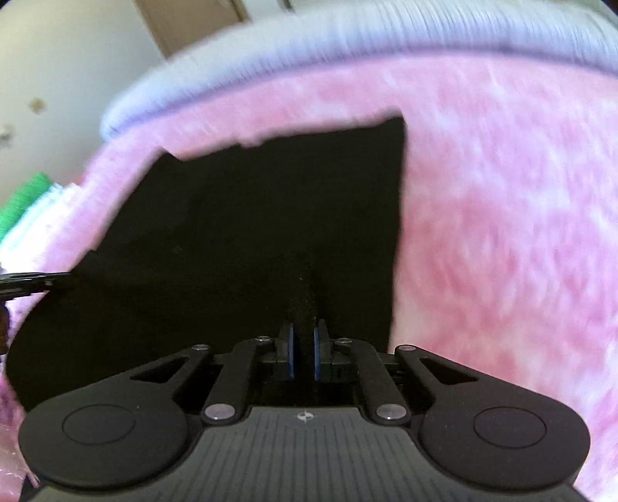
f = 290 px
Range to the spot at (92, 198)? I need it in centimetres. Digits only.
59.6
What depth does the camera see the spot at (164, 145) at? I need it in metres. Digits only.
0.607
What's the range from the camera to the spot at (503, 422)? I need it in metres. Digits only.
0.046
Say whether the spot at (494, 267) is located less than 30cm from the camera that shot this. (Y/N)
Y
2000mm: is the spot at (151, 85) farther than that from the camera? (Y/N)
N
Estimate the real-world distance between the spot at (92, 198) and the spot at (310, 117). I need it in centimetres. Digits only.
60.3
